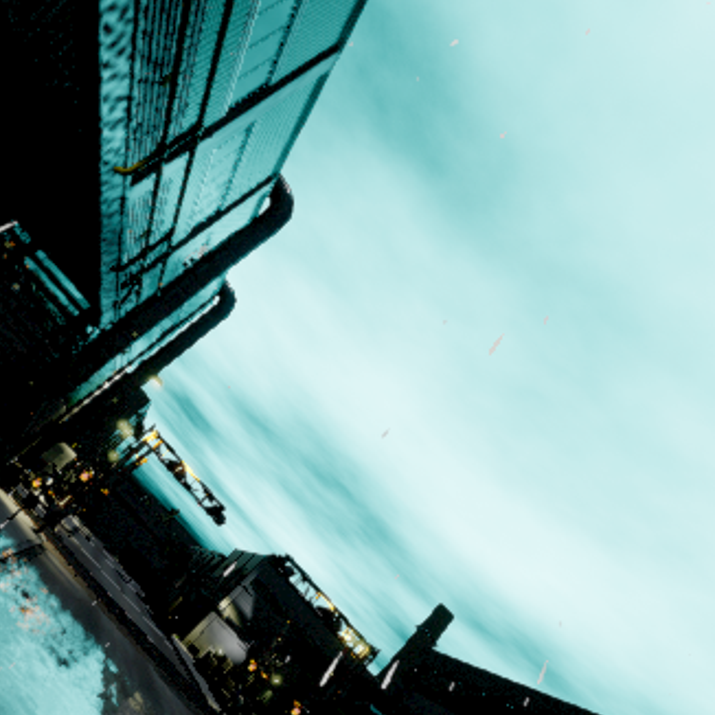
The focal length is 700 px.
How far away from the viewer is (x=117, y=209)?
7.86 meters

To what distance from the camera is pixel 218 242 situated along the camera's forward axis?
29.3 meters

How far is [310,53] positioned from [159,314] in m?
11.3

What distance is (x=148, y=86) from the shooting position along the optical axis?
12874 mm

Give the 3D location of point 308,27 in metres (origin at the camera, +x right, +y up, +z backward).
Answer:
(-1.20, 7.87, -16.27)

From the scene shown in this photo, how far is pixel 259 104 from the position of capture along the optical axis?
1765 centimetres

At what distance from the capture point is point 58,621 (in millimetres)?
22585

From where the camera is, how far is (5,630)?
15.6 metres

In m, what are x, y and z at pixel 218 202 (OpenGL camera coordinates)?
(-4.95, 5.52, -24.38)

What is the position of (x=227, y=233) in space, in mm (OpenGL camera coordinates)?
(-5528, 5296, -29123)

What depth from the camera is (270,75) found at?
17.3 m

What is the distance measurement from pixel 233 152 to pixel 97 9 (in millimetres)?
16808

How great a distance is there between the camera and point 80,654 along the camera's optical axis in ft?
70.2

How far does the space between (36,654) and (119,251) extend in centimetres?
1174

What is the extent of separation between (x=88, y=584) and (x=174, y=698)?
311 inches

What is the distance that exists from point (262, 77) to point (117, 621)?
3187cm

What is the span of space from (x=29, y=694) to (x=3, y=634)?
7.39 feet

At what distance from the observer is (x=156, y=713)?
84.5ft
